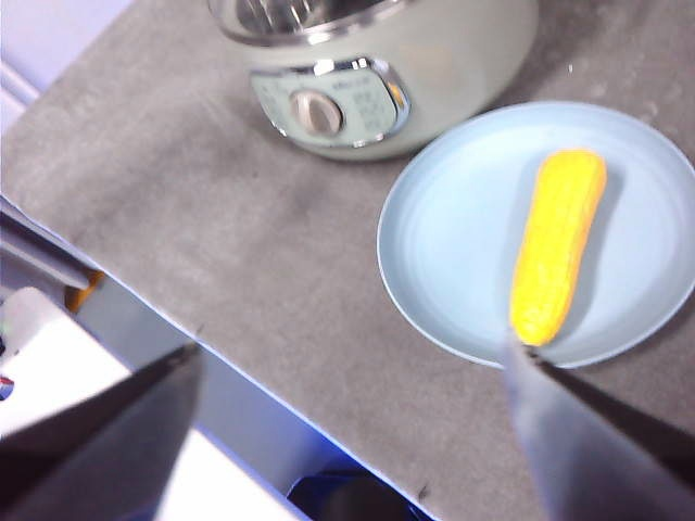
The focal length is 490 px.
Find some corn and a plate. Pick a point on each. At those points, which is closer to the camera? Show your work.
Corn: pixel (559, 244), depth ≈ 28.6 cm
Plate: pixel (445, 240), depth ≈ 35.5 cm
Compare the depths: 28.6 < 35.5
Closer to the camera: corn
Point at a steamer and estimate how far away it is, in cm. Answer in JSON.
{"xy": [434, 55], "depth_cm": 32.5}
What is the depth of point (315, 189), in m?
0.433
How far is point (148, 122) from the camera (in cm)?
58.2
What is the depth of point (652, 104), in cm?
35.5
